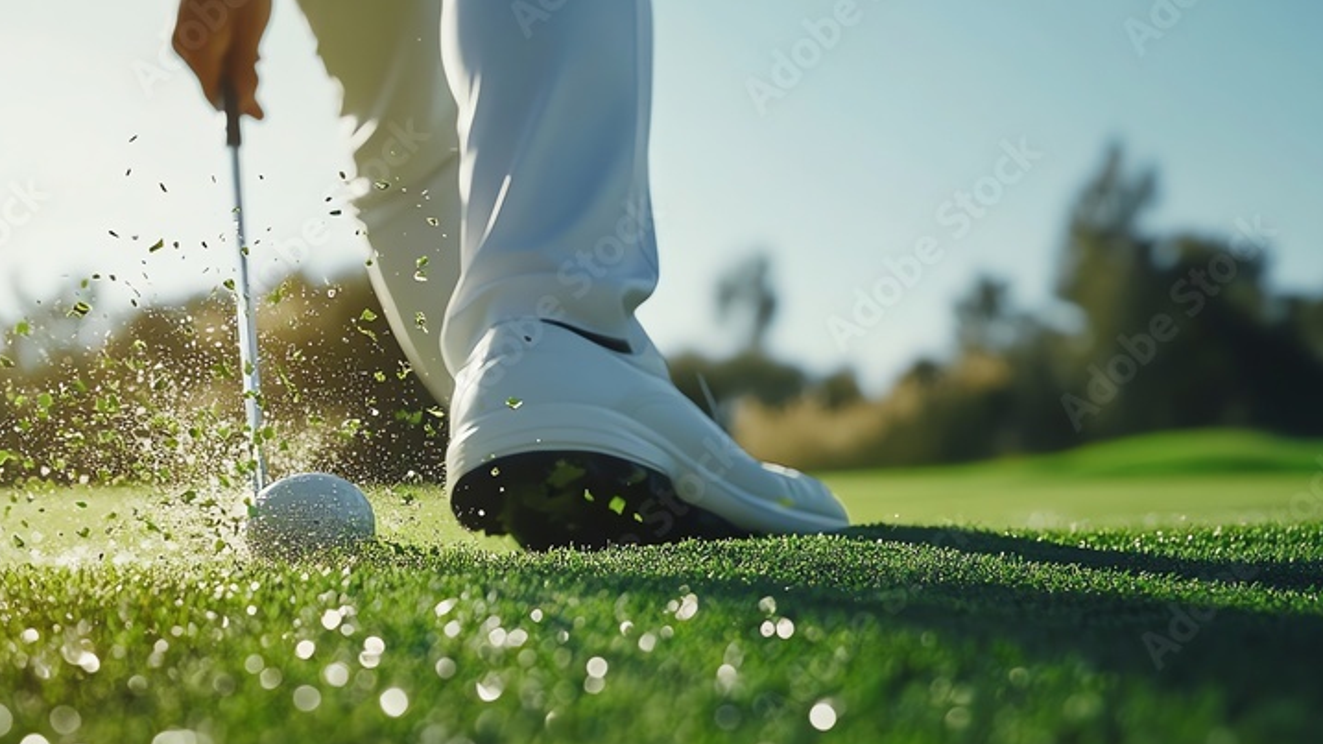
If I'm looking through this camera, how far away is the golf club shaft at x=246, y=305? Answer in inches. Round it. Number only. 29
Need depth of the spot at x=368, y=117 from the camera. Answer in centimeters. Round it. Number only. 76
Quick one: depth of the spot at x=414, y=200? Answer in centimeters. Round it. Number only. 75
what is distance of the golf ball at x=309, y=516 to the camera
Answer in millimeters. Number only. 677
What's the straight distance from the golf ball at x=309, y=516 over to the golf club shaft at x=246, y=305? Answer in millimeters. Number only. 110
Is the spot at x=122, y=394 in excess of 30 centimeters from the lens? Yes
